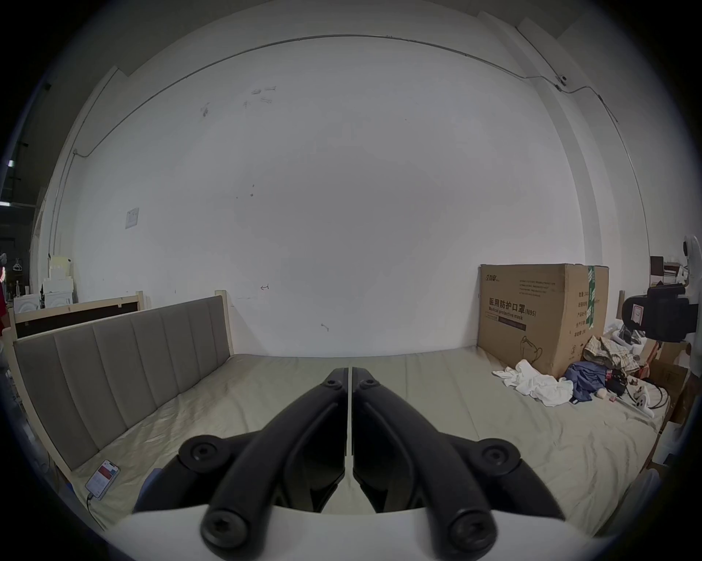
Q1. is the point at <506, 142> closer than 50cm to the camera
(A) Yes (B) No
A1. (B)

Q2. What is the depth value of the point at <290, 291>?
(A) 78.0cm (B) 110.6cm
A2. (B)

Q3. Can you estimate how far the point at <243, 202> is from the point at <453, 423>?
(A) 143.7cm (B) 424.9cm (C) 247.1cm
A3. (A)

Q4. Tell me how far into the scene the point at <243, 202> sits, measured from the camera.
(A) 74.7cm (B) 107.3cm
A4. (B)

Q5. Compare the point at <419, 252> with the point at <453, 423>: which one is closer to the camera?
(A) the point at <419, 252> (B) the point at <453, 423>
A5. (B)

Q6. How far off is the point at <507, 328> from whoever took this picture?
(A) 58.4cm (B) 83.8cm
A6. (B)

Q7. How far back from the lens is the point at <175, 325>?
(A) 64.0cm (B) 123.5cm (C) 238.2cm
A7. (A)

